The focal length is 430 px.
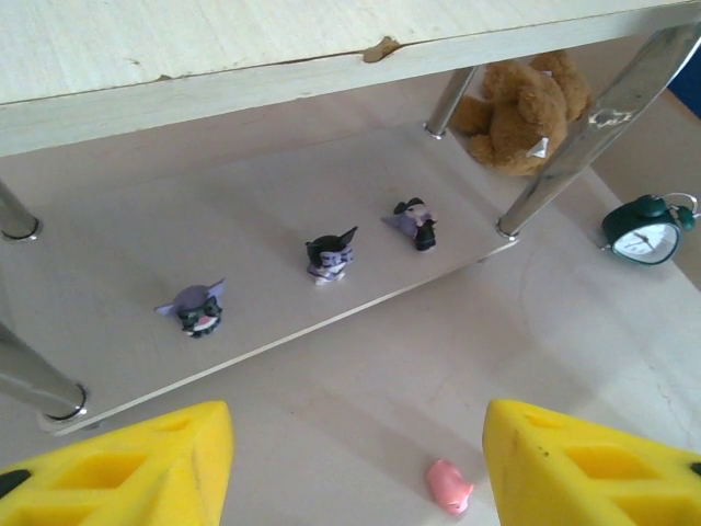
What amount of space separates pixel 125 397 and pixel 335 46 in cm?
30.6

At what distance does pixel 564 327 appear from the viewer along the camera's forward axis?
0.541 metres

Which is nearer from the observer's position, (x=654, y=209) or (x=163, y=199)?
(x=163, y=199)

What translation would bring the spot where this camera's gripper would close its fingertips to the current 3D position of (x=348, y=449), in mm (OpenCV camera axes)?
(-4, 144, 316)

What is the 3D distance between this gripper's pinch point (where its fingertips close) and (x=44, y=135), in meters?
0.104

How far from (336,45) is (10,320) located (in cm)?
35.0

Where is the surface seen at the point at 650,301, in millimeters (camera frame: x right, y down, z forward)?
(420, 55, 599)

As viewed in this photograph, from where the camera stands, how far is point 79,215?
387 mm

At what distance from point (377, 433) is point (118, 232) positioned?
1.012 feet

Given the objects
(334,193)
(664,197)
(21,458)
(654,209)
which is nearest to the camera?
(21,458)

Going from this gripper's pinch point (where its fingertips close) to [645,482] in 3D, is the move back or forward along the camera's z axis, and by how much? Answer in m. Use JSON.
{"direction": "back", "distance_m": 0.035}

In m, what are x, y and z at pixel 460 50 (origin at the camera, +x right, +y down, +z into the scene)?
(0.042, -0.081, 0.165)

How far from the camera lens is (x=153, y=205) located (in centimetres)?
41.0

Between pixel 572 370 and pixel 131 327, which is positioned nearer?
pixel 131 327

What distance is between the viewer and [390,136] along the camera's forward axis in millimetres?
534

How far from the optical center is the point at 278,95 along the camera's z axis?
13.6 cm

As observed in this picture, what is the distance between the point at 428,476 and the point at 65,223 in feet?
1.333

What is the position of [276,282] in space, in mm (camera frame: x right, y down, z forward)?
(-69, 18, 403)

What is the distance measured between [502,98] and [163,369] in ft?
1.756

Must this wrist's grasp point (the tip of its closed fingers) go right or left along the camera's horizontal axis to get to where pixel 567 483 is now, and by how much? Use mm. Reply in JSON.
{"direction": "right", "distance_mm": 28}

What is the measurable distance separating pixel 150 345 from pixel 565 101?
0.647 m

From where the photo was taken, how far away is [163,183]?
0.424 m

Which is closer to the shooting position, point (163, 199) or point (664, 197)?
point (163, 199)

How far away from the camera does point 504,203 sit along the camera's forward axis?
0.526m

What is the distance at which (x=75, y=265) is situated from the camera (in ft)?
1.194

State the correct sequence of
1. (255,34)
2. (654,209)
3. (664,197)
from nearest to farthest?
(255,34) → (654,209) → (664,197)

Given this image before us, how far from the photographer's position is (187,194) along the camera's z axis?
0.425 meters
